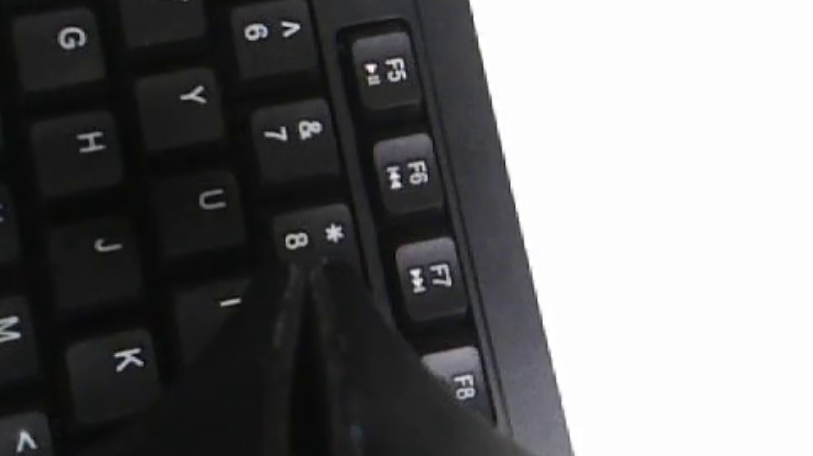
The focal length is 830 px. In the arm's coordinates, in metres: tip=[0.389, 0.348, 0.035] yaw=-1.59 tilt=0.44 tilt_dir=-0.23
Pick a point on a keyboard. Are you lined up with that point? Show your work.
Keyboard: at (114, 32)
Going straight down, the gripper lands at: (285, 338)
Offset right in the picture: about -0.031 m
Offset up in the picture: about 0.052 m
Picture right, in the arm's axes = (cos(yaw), sin(yaw)) = (cos(-1.59), sin(-1.59)) = (-0.019, -1.000)
Picture up, in the arm's axes = (-sin(yaw), cos(yaw)) = (1.000, -0.019)
Move = offset right * picture right + offset up * picture up = -0.031 * (-0.019, -1.000) + 0.052 * (1.000, -0.019) = (0.053, 0.030) m
Goal = tip + move = (0.389, 0.348) + (0.053, 0.030) = (0.442, 0.378) m
Length of the move = sqrt(0.053^2 + 0.030^2) = 0.061 m
Lined up (within 0.02 m)? 0.061 >= 0.02, so no
